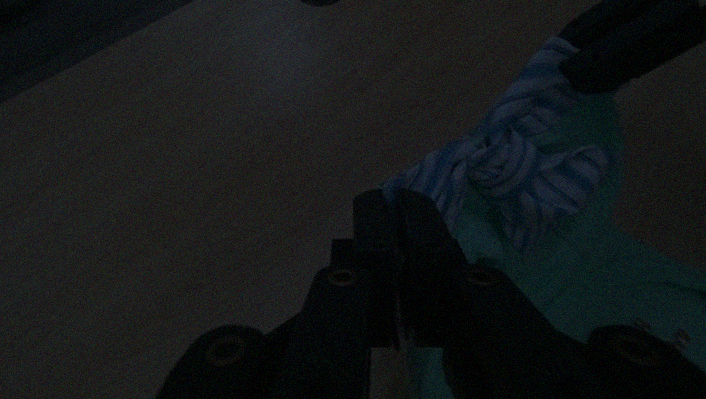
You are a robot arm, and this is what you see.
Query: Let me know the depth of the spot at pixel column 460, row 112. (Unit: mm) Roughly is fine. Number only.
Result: 278
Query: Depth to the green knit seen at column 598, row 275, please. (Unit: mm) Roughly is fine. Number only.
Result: 204
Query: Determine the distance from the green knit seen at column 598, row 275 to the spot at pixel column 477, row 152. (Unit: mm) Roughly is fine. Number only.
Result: 145
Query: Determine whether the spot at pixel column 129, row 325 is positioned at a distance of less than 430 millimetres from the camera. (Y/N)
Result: Y.
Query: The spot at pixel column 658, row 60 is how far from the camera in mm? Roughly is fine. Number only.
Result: 127
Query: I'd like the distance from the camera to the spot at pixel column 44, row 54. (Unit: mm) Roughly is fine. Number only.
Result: 1147
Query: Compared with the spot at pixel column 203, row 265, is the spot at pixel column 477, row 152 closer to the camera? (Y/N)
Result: Y.
